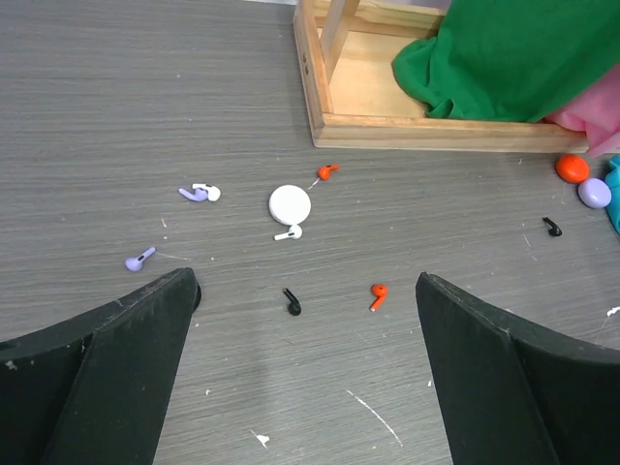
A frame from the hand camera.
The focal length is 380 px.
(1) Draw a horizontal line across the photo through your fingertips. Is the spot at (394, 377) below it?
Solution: Yes.
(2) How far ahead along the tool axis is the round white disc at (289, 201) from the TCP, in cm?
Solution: ~23.1 centimeters.
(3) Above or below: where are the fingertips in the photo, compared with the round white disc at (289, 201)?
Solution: Below.
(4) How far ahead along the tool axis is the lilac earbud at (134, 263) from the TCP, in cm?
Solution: ~13.9 centimeters.
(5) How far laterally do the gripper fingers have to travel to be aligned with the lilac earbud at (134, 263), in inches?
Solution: Left: 7.0 inches.
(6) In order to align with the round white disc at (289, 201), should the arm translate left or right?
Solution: Left.
